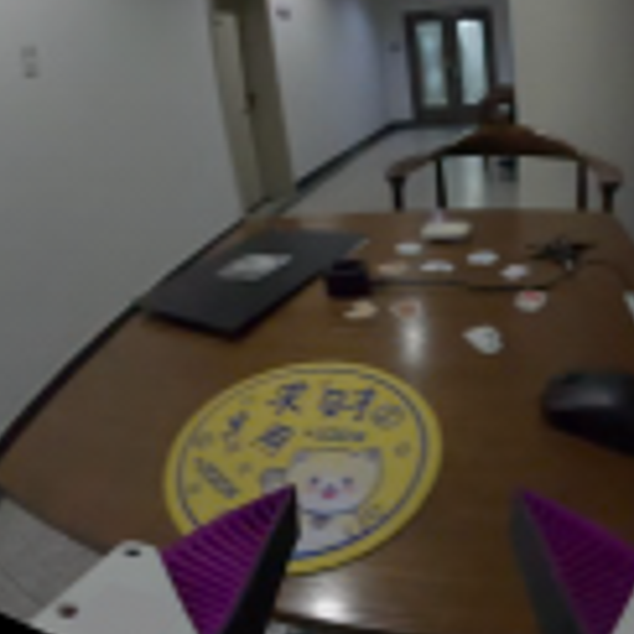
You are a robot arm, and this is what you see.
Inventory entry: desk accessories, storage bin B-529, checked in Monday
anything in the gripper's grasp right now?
No, it's empty
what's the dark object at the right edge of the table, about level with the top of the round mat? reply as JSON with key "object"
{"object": "computer mouse"}
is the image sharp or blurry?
Blurry, low-res
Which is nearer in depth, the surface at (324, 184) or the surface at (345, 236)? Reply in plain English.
Out of the surface at (324, 184) and the surface at (345, 236), closest to the camera is the surface at (345, 236).
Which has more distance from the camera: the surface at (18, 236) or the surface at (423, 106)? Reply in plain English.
Of the surface at (423, 106) and the surface at (18, 236), the more remote from the camera is the surface at (423, 106).
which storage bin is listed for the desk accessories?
B-529
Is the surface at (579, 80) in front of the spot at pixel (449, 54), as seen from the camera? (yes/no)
Yes
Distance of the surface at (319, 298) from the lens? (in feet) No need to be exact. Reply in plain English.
From the lens, the surface at (319, 298) is about 2 ft away.
